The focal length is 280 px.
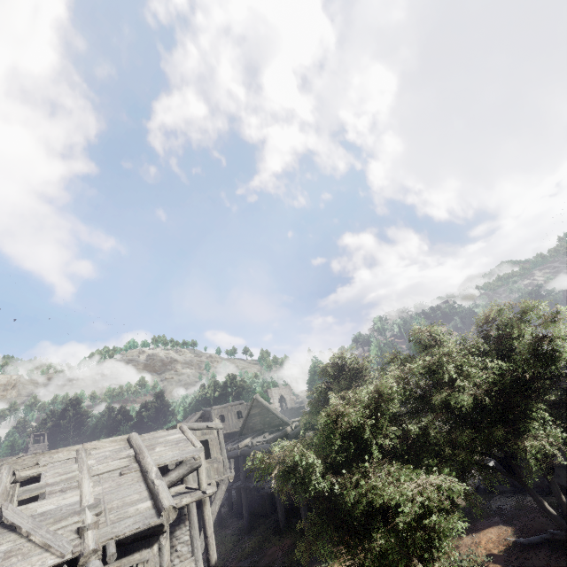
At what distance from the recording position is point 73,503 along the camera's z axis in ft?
31.9

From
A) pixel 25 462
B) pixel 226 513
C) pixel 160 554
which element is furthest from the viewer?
pixel 226 513

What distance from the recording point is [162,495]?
9891mm

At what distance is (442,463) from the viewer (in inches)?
321

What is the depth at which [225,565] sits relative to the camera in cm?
1762

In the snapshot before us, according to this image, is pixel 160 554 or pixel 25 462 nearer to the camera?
pixel 160 554

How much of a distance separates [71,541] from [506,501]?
1775 cm

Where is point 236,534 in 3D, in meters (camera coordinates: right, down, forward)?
(-3.56, 18.87, 21.30)

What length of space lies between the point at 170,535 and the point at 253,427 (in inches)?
532

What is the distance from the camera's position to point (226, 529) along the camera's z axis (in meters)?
23.2

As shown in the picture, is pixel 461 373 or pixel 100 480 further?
pixel 100 480

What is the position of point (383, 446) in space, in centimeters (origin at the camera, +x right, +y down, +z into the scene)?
(314, 515, 893)

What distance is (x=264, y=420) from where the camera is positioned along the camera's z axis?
2517 centimetres

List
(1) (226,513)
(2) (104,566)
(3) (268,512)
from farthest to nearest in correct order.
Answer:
(1) (226,513), (3) (268,512), (2) (104,566)

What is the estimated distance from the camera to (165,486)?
10414 millimetres

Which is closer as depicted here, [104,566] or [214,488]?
[104,566]

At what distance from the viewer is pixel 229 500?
27109 millimetres

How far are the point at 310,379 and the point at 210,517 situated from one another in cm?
4014

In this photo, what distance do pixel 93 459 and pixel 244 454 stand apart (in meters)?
13.3

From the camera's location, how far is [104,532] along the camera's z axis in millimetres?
8594

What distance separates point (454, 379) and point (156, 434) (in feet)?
46.2

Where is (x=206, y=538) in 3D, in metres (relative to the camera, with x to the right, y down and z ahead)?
(-3.29, 10.94, 12.18)

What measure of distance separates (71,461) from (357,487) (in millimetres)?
12088
